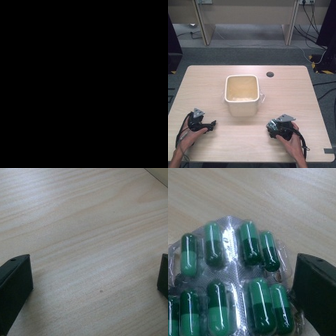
The depth of the point at (260, 280) is 8.1 cm.
The depth of the point at (289, 172) is 15.6 cm.
The segment joining the point at (243, 310) and the point at (260, 280) has a length of 1.3 cm.
Between the point at (243, 310) and the point at (308, 334), the one more in the foreground is the point at (243, 310).
Seen from the camera, the point at (177, 310) lies at a depth of 7.5 cm.
Going straight from the point at (308, 334) to the point at (300, 231) covers 5.9 cm.
